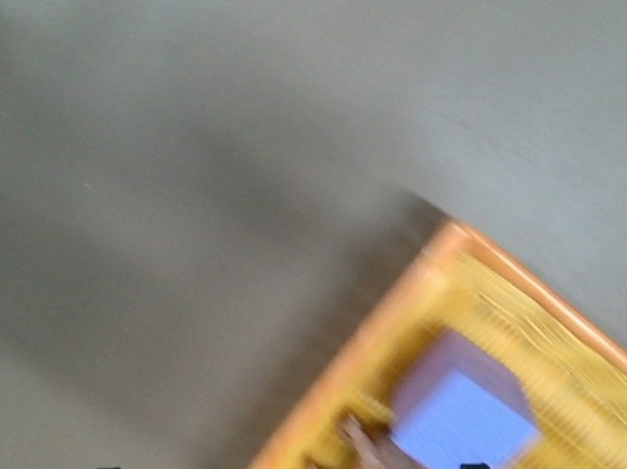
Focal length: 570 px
Q: Determine the additional camera distance of the spot at pixel (24,155) over the spot at pixel (521,403). Reply in plain English.
A: Taking the spot at pixel (521,403) as the reference, the spot at pixel (24,155) is farther away by 0.074 m.
Q: For the spot at pixel (71,144) and the spot at pixel (474,263), how much farther from the camera is the first? Reply in plain English.
A: From the camera, the spot at pixel (71,144) is more distant than the spot at pixel (474,263) by 0.083 m.
Q: How far into the scene is the spot at pixel (480,288), counting from the camera? Reply in plain English.
A: The camera is separated from the spot at pixel (480,288) by 0.346 m.
Q: What's the camera depth reading for the spot at pixel (442,137)? Reply in plain English.
A: The depth at the spot at pixel (442,137) is 0.364 m.
Q: What's the camera's distance to the spot at pixel (142,128)? Reply in plain English.
A: From the lens, the spot at pixel (142,128) is about 0.389 m away.
